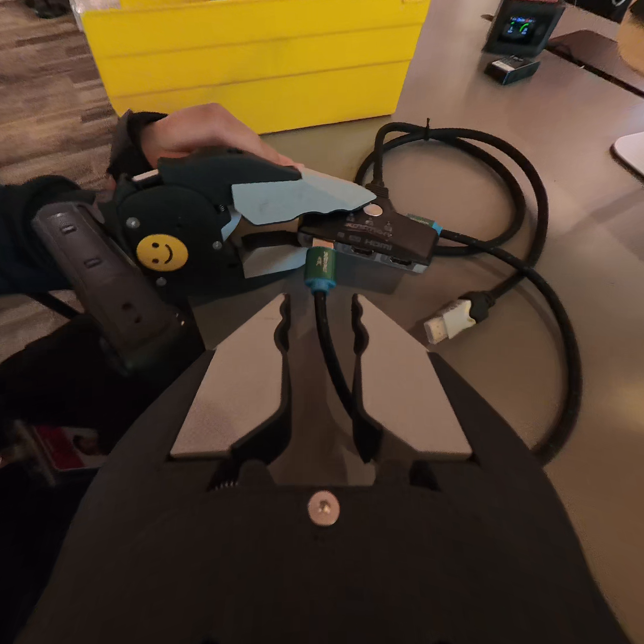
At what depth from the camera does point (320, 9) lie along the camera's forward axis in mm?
222

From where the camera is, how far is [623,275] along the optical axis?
219mm

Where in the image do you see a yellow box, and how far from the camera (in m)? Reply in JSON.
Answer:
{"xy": [251, 58], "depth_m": 0.238}

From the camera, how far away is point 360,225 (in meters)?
0.182

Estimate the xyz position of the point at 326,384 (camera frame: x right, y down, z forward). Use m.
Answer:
(0.003, 0.042, 0.179)

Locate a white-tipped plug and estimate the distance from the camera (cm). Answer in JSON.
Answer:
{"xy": [450, 322], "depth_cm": 18.4}

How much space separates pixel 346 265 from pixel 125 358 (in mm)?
168

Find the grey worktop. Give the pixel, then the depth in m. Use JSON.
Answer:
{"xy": [484, 194], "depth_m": 0.262}

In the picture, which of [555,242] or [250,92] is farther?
[250,92]

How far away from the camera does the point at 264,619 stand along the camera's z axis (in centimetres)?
3.8

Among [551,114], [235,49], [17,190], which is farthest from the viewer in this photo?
[551,114]

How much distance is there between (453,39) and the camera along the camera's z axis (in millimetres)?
418

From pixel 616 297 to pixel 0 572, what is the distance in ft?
1.566

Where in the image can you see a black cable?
(331, 351)

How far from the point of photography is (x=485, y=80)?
1.183 feet

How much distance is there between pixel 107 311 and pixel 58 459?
225mm

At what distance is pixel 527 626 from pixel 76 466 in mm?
325

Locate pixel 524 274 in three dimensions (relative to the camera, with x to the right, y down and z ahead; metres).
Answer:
(0.156, -0.036, 0.208)

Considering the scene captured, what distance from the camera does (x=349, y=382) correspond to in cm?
18.0

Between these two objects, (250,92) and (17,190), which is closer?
(17,190)

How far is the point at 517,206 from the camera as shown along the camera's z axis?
0.804ft
